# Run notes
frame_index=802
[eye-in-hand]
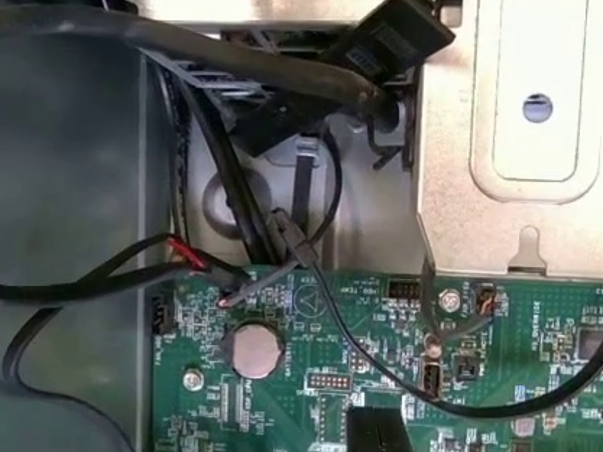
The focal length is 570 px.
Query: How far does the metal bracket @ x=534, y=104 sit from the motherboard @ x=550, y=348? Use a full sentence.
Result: The 3D distance between the motherboard @ x=550, y=348 and the metal bracket @ x=534, y=104 comes to 11.1 cm.
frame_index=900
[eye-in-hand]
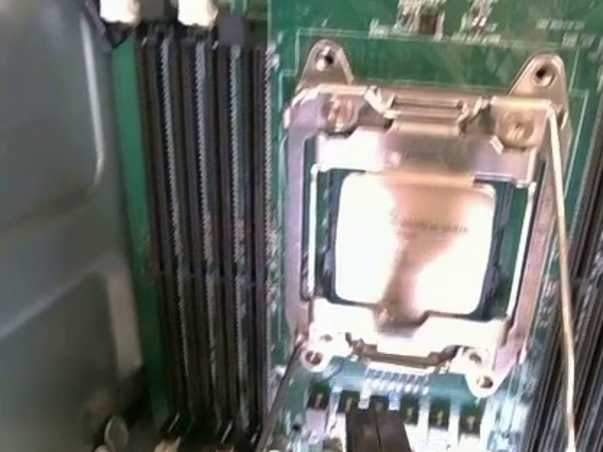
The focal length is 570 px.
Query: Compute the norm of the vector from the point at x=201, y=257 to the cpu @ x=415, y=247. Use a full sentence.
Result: Between the point at x=201, y=257 and the cpu @ x=415, y=247, the distance is 6.8 cm.
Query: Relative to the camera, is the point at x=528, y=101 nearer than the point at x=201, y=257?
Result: yep
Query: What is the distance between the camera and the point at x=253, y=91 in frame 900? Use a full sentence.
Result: In camera coordinates, the point at x=253, y=91 in frame 900 has a depth of 15.9 cm.
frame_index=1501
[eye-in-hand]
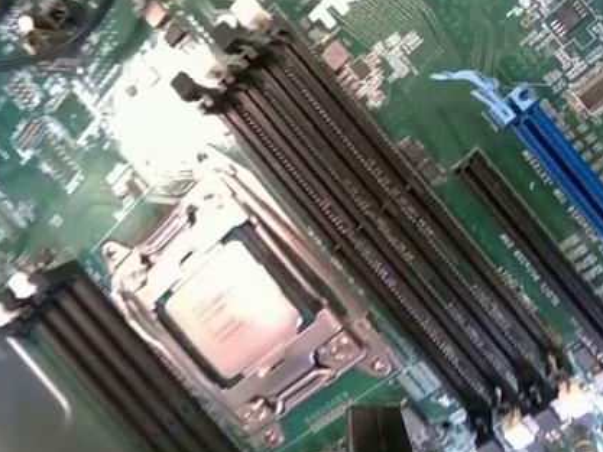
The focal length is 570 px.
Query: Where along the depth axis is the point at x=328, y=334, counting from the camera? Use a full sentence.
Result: In camera coordinates, the point at x=328, y=334 has a depth of 19.4 cm.
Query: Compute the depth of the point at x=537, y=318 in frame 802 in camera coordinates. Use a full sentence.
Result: The image puts the point at x=537, y=318 in frame 802 at a depth of 19.8 cm.
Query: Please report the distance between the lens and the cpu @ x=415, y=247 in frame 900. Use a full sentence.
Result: The estimated depth of the cpu @ x=415, y=247 in frame 900 from the camera is 16.0 cm.
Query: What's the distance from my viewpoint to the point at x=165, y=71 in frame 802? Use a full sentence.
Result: In camera coordinates, the point at x=165, y=71 in frame 802 has a depth of 21.8 cm.
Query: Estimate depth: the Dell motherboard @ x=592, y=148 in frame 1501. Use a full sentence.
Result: The depth of the Dell motherboard @ x=592, y=148 in frame 1501 is 16.2 cm.
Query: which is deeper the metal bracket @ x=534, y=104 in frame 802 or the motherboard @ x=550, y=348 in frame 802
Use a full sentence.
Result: Of the metal bracket @ x=534, y=104 in frame 802 and the motherboard @ x=550, y=348 in frame 802, the more remote from the camera is the motherboard.
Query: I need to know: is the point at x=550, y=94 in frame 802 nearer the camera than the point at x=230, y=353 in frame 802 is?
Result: yep
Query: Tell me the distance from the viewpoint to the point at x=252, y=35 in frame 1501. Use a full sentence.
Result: From the lens, the point at x=252, y=35 in frame 1501 is about 17.5 cm away.
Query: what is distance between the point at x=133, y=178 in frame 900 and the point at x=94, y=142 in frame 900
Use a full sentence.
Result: The actual distance between the point at x=133, y=178 in frame 900 and the point at x=94, y=142 in frame 900 is close to 1.6 cm.
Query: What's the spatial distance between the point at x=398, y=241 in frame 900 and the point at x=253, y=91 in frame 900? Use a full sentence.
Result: In the real scene, the point at x=398, y=241 in frame 900 and the point at x=253, y=91 in frame 900 are separated by 5.8 cm, point to point.
